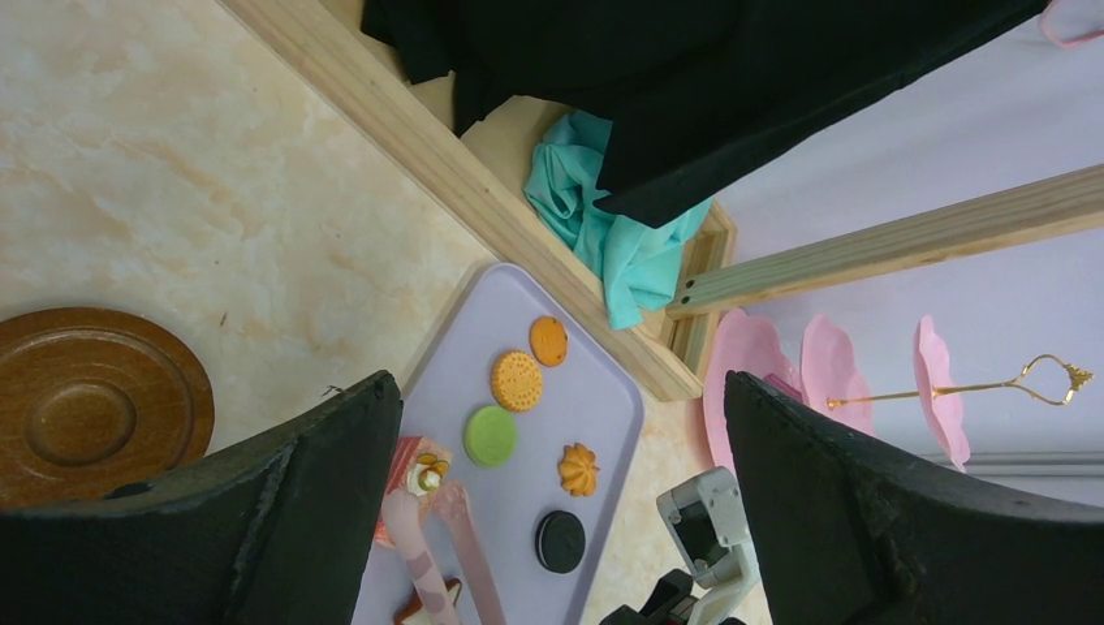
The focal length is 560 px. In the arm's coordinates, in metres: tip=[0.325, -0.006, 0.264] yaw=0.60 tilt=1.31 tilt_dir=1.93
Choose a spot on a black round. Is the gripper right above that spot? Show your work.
Black round: at (561, 534)
Going straight down, the gripper lands at: (263, 453)
Offset right in the image ≈ 0.225 m
Offset up in the image ≈ -0.046 m
Image right, in the arm's axes = (cos(yaw), sin(yaw)) = (cos(0.60), sin(0.60)) = (0.825, 0.565)
Image up, in the arm's axes = (-sin(yaw), cos(yaw)) = (-0.565, 0.825)
Move = offset right · image right + offset up · image up = 0.225 · (0.825, 0.565) + (-0.046) · (-0.565, 0.825) = (0.212, 0.089) m
Goal = tip + move = (0.325, -0.006) + (0.212, 0.089) = (0.537, 0.083) m
Distance to move = √(0.212² + 0.089²) = 0.230 m
Lined up (within 0.02 m)? 0.230 ≥ 0.02, so no
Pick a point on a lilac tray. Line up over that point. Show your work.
Lilac tray: at (587, 413)
Going straight down, the gripper lands at: (263, 453)
Offset right in the image ≈ 0.263 m
Offset up in the image ≈ 0.055 m
Image right, in the arm's axes = (cos(yaw), sin(yaw)) = (cos(0.60), sin(0.60)) = (0.825, 0.565)
Image up, in the arm's axes = (-sin(yaw), cos(yaw)) = (-0.565, 0.825)
Move = offset right · image right + offset up · image up = 0.263 · (0.825, 0.565) + 0.055 · (-0.565, 0.825) = (0.186, 0.194) m
Goal = tip + move = (0.325, -0.006) + (0.186, 0.194) = (0.511, 0.188) m
Distance to move = √(0.186² + 0.194²) = 0.269 m
Lined up before moving (within 0.02 m)? 0.269 ≥ 0.02, so no
